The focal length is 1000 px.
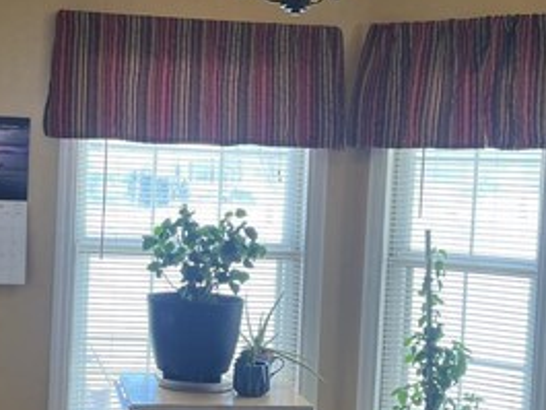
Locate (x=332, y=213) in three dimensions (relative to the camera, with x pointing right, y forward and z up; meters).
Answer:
(0.22, 3.80, -0.03)

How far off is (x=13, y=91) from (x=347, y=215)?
51.7 inches

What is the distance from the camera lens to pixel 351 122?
3.75 meters

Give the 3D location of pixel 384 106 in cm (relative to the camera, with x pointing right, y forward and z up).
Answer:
(40, 368, 35)

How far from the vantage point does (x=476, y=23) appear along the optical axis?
352 cm

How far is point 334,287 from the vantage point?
3809mm

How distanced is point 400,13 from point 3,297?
5.81 feet

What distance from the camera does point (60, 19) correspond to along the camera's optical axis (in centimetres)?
352

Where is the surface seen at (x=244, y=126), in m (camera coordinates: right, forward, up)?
(-0.11, 3.65, 0.28)

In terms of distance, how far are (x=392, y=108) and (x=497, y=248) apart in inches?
24.2

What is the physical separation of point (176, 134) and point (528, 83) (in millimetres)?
1206

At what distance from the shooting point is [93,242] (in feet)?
11.9

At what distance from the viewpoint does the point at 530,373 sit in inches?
138

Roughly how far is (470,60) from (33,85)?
5.01ft

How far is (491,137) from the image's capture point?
11.4ft

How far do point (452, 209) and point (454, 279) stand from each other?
0.25 m

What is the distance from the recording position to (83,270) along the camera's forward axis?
3.63 meters

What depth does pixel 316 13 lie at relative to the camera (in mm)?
3741
